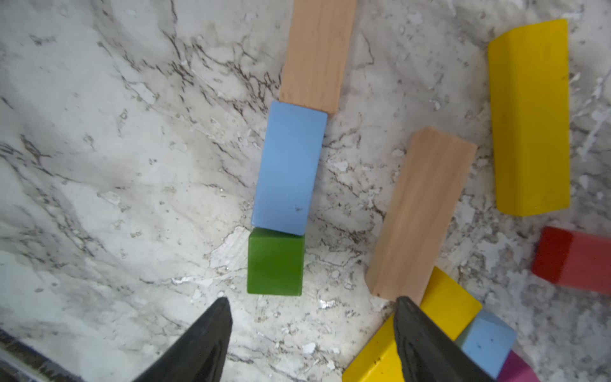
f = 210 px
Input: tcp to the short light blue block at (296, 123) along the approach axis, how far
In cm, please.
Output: 4.6 centimetres.
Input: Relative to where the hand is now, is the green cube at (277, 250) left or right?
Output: Left.
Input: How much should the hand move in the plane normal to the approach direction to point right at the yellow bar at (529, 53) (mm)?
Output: 111 millimetres right, 97 millimetres up.
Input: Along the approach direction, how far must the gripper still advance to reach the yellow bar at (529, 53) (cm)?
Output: 6.3 centimetres.
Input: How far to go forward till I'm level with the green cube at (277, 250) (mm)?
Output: 25 millimetres.
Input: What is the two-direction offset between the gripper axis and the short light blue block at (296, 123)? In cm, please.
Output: 0.6 centimetres left, 6.7 centimetres up.
